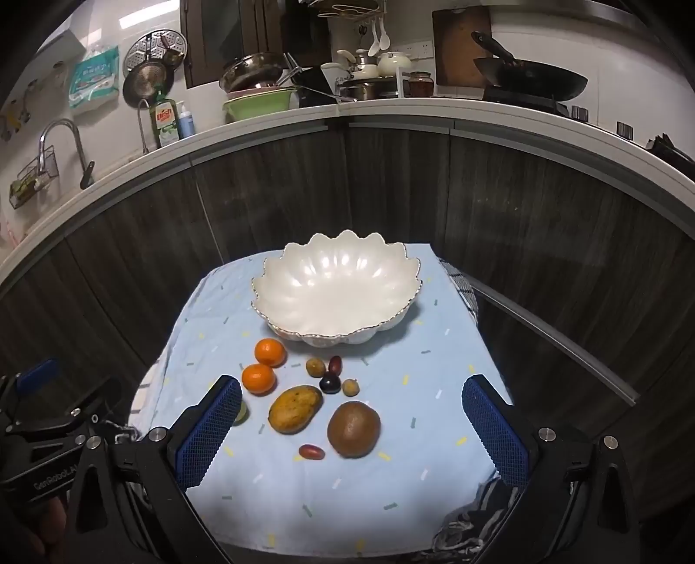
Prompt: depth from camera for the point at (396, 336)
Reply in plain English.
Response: Seen from the camera, the point at (396, 336) lies at a depth of 0.403 m.

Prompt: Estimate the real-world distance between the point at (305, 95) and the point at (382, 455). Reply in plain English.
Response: The vector from the point at (305, 95) to the point at (382, 455) has a length of 1.299 m.

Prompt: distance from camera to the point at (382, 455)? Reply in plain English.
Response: The point at (382, 455) lies at roughly 0.264 m from the camera.

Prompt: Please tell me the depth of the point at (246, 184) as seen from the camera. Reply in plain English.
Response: In this image, the depth of the point at (246, 184) is roughly 0.619 m.

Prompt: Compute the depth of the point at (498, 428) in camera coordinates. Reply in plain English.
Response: The point at (498, 428) lies at roughly 0.072 m from the camera.

